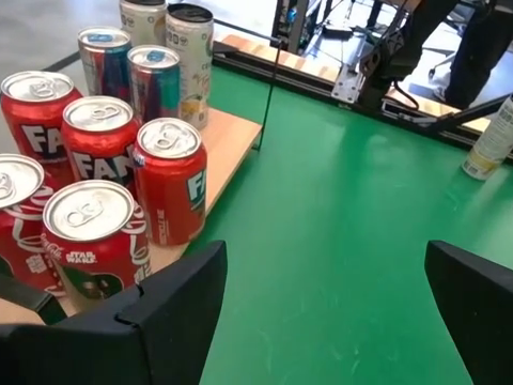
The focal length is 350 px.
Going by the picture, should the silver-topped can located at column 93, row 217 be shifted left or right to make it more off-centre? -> left
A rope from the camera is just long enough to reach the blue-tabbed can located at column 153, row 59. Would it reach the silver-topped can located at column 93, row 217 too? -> yes
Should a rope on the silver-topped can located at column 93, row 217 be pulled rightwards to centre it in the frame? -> yes
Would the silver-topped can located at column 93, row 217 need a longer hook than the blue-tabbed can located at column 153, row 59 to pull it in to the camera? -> no
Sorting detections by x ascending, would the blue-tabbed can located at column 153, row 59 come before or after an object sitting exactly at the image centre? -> before
